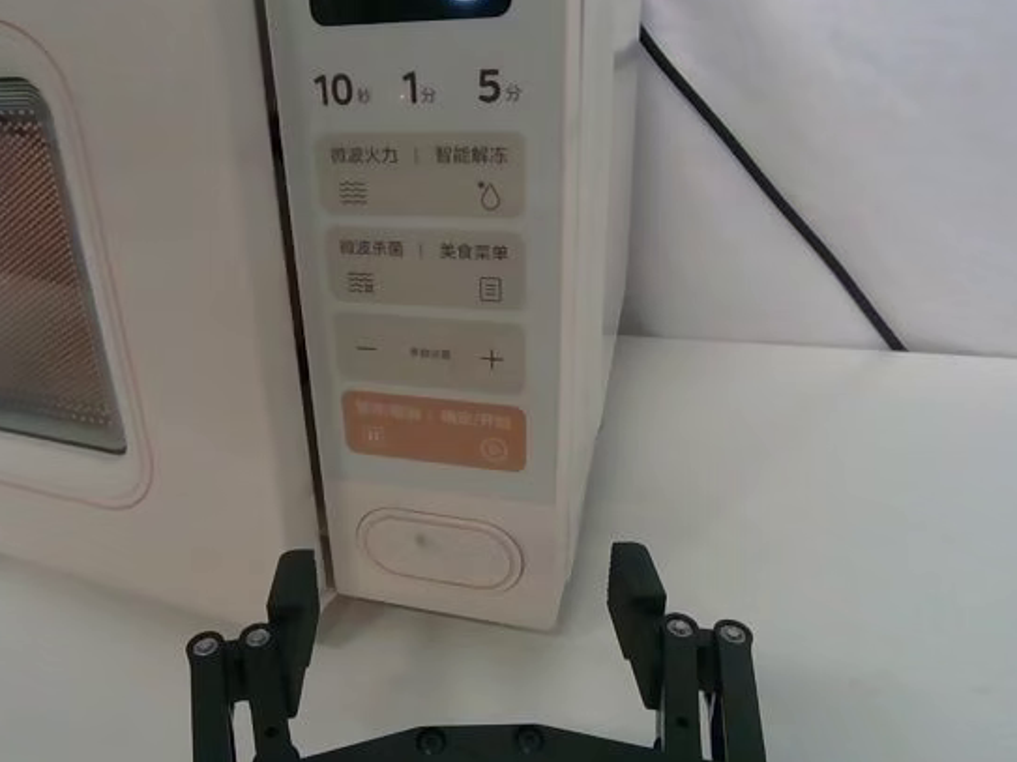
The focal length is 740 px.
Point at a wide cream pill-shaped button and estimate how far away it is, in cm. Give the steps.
Position in the image: (439, 547)
Opposite edges: (359, 535), (521, 563)
Size in pixels = √((521 − 359)² + (563 − 535)²) = 164 px
Physical size ≈ 5.7 cm
Depth = focal length × physical size ÷ size in pixels = 740 × 5.7 ÷ 164 = 25.7 cm
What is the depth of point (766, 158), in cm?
44.6
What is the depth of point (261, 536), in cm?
25.3
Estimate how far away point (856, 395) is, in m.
0.42
